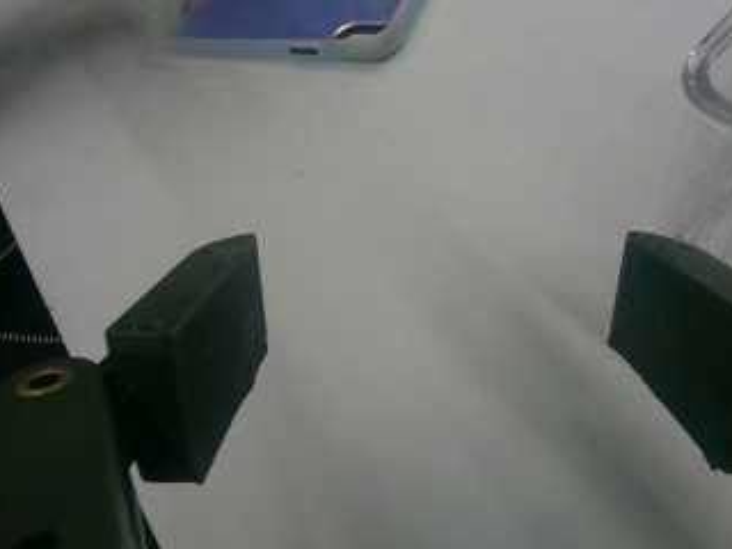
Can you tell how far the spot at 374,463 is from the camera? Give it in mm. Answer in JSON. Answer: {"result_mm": 140}
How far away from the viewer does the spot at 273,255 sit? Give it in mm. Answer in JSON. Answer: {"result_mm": 185}
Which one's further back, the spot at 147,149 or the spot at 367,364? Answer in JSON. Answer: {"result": "spot at 147,149"}
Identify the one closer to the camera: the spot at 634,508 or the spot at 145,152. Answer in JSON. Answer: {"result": "spot at 634,508"}
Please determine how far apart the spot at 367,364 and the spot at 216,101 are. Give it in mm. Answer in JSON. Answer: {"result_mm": 153}
